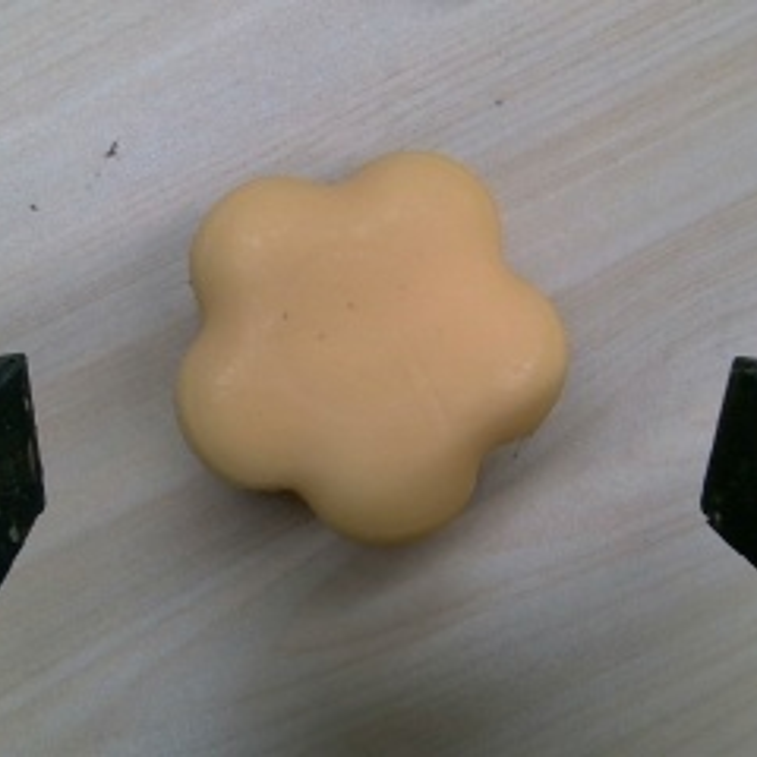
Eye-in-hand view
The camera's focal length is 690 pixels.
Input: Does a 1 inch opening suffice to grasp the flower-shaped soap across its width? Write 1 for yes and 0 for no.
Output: 0
